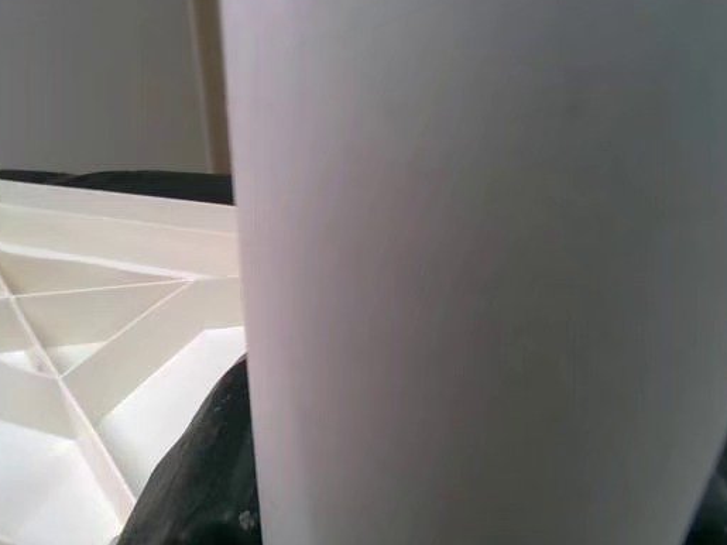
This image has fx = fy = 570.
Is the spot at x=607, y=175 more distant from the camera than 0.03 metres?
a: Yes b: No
a: Yes
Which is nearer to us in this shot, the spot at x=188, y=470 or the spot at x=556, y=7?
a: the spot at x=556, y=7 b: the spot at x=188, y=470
a: the spot at x=556, y=7
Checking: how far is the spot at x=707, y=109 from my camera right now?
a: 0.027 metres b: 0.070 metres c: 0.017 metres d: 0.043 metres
d: 0.043 metres
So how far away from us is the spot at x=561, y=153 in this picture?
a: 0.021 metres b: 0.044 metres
b: 0.044 metres
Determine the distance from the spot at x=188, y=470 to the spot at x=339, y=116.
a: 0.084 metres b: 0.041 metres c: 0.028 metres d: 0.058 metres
b: 0.041 metres
